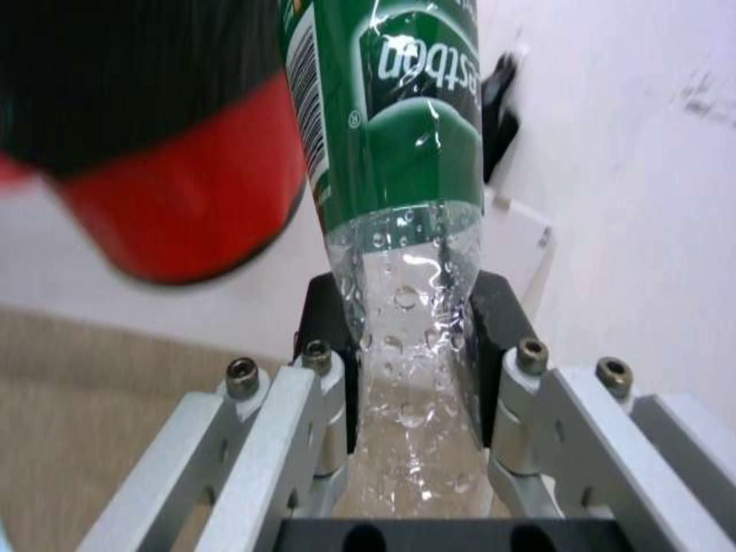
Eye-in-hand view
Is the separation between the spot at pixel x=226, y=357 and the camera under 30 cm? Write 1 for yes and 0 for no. 0
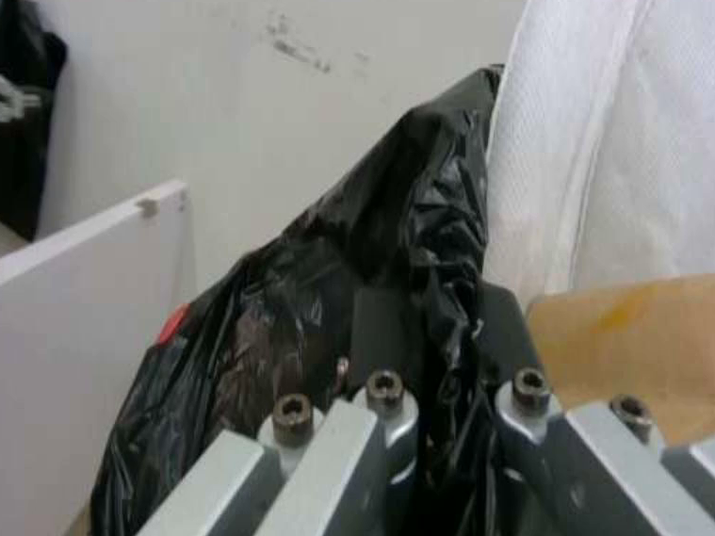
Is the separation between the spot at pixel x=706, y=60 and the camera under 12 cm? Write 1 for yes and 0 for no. 0
